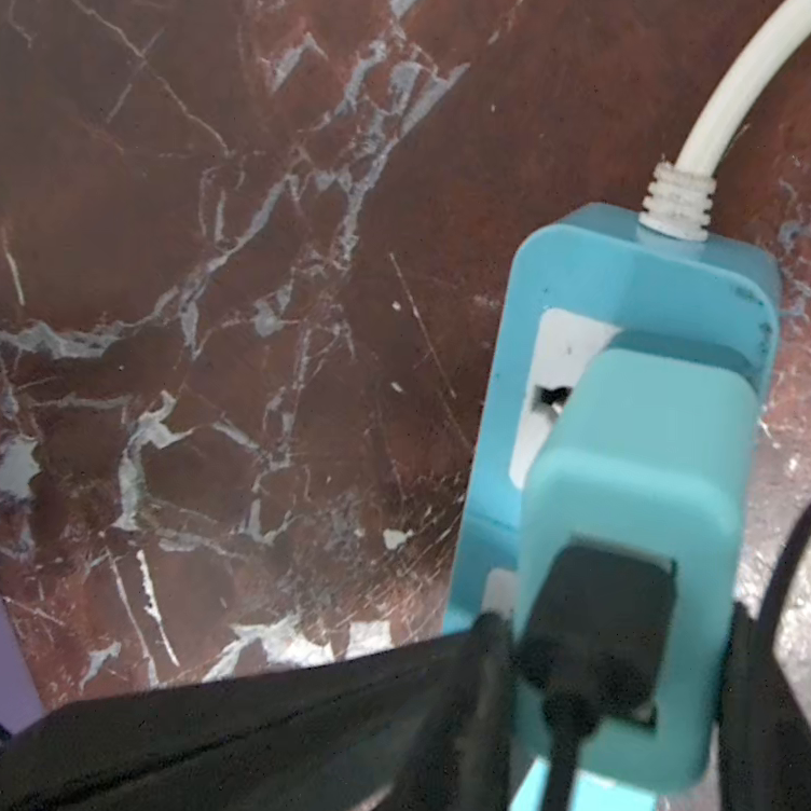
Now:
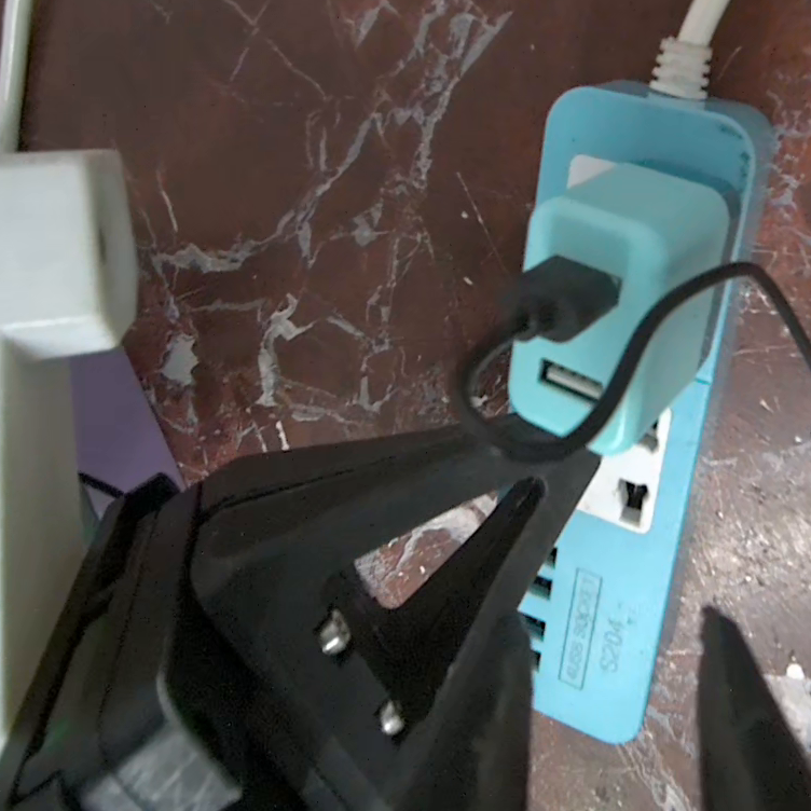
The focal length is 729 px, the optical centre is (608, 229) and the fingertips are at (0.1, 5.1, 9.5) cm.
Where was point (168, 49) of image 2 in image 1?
[28, 78]
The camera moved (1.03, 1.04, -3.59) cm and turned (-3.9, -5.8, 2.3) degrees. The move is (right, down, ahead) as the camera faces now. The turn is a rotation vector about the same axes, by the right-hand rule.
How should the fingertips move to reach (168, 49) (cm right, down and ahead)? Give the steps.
Same point in image 1: (28, 78)
Lens distortion: small
Without the rotation = (28, 78) rotated by (3.9, 5.8, -2.3) degrees = (127, 59)
Shift in x = 127 - 168 = -41 px
Pixels from centre = 127 - 608 = -481 px
Depth = (focal length × move right - pixels from centre × move ahead) / shift = (729 × 1.03 - (-481) × (-3.59)) / (-41) = (750.87 - 1726.79) / (-41) = -975.92 / (-41) = 23.8 cm
Right of the camera ≈ -14.3 cm
Down from the camera ≈ -5.5 cm
Offset = (right, down, depth) - fingertips = (-14.3, -5.5, 23.8) - (0.1, 5.1, 9.5) = (-14.4, -10.6, 14.3) cm
If I closed now, would that point be between the fingertips? no
